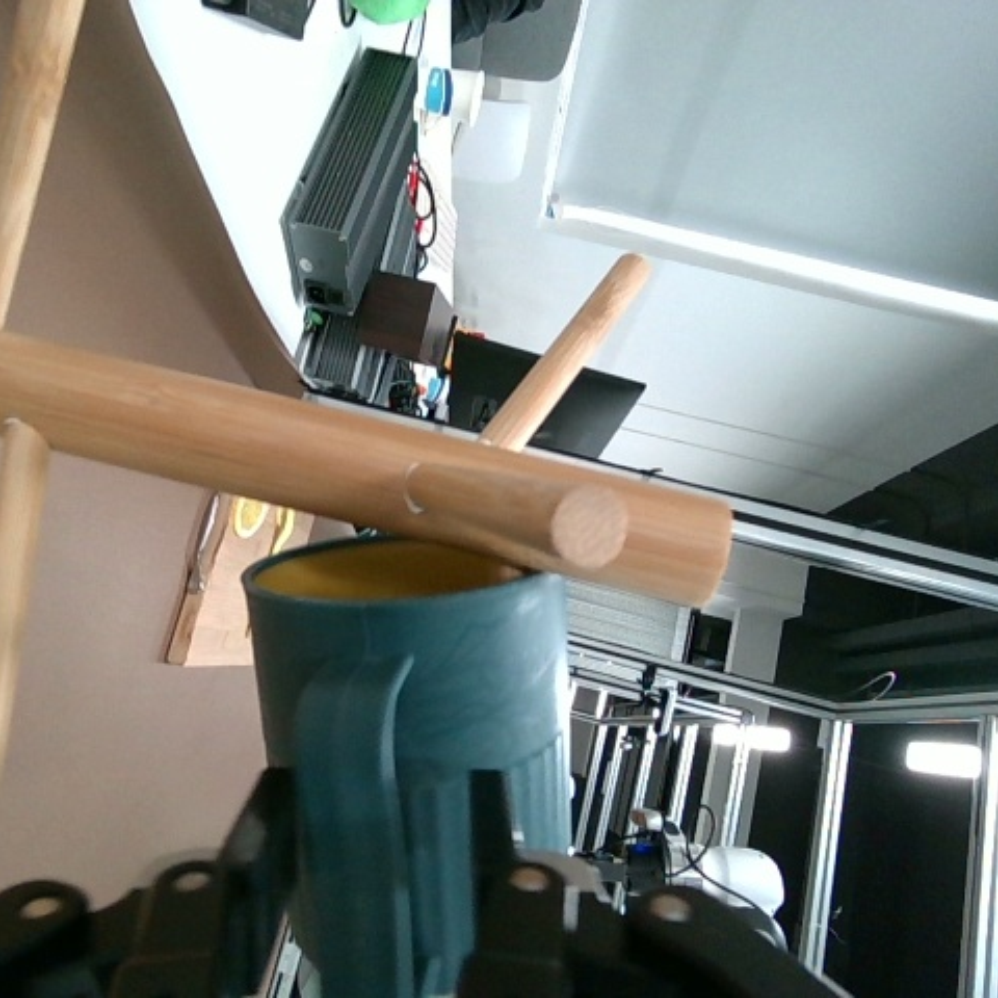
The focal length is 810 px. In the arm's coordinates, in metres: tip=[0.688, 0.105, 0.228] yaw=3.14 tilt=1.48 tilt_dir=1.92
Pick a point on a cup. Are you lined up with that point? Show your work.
Cup: pixel (410, 716)
Where the gripper would land if it went straight down: left of the image
Offset right in the image ≈ 0.019 m
Offset up in the image ≈ 0.013 m
Image right, in the arm's axes = (cos(yaw), sin(yaw)) = (cos(3.14), sin(3.14)) = (-1.000, 0.002)
Image up, in the arm's axes = (-sin(yaw), cos(yaw)) = (-0.002, -1.000)
Move = offset right * image right + offset up * image up = 0.019 * (-1.000, 0.002) + 0.013 * (-0.002, -1.000) = (-0.019, -0.013) m
New position = tip + move = (0.688, 0.105) + (-0.019, -0.013) = (0.669, 0.092) m
Length of the move = sqrt((-0.019)^2 + (-0.013)^2) = 0.023 m
Lined up (within 0.02 m)? 0.023 >= 0.02, so no
